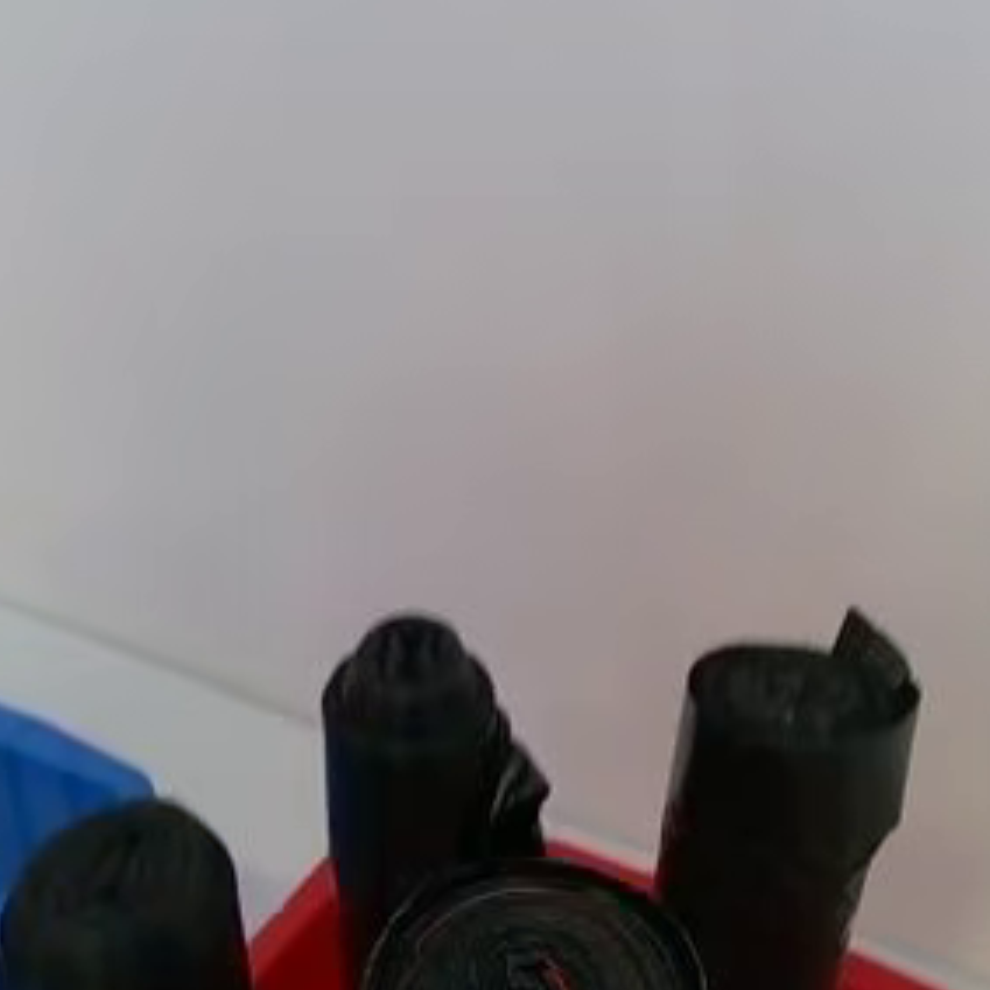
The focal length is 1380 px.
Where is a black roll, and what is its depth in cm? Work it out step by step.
Location: (792, 771)
Edges: (666, 831), (869, 865)
Size in the image = sqrt((869 - 666)**2 + (865 - 831)**2) = 206 px
Real size ~ 4.3 cm
Depth = focal length * real size / size in the image = 1380 * 4.3 / 206 = 28.8 cm
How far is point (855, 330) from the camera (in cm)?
35.9
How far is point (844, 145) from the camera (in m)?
0.337
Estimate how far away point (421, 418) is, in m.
0.437
